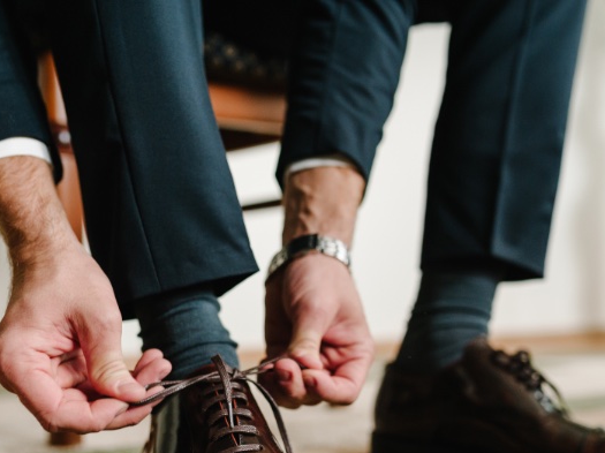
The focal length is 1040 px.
**Question:** I need the actual distance from the white shirt cuff at (x=5, y=152) to the dark brown leather dress shoe at (x=509, y=428), not the on-screen one.
**Answer:** 49.6 centimeters

**Question:** distance from camera to the white shirt cuff at (x=5, y=152)?
**Answer:** 78.3 centimeters

**Question:** So how far away from us is the dark brown leather dress shoe at (x=509, y=428) in this picture?
**Answer:** 94.8 centimeters

